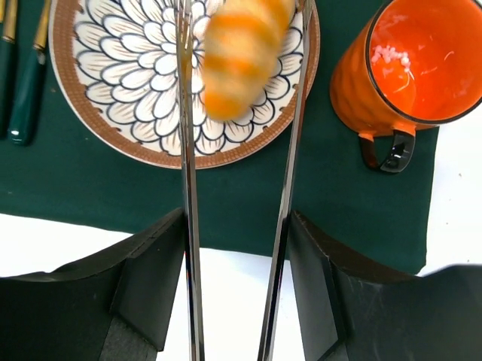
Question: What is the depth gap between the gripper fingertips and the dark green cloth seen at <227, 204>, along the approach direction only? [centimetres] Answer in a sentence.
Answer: The forward distance from the fingertips along the approach axis to the dark green cloth seen at <227, 204> is 6.8cm.

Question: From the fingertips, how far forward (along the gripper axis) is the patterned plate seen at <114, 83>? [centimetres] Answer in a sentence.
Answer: Projected onto the approach axis, the distance from the fingertips to the patterned plate seen at <114, 83> comes to 13.7cm.

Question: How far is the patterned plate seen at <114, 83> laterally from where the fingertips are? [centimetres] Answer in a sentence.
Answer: Relative to the jaws, the side-to-side position of the patterned plate seen at <114, 83> is 10.7cm left.

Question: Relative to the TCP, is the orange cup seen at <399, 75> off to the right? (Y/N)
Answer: Y

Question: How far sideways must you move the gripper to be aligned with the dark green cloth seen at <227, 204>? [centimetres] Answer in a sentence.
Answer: To line the gripper up with the dark green cloth seen at <227, 204>, it needs to move 1.3cm left.

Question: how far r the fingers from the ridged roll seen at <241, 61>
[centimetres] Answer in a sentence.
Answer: The separation between the fingertips and the ridged roll seen at <241, 61> measures 12.3cm.

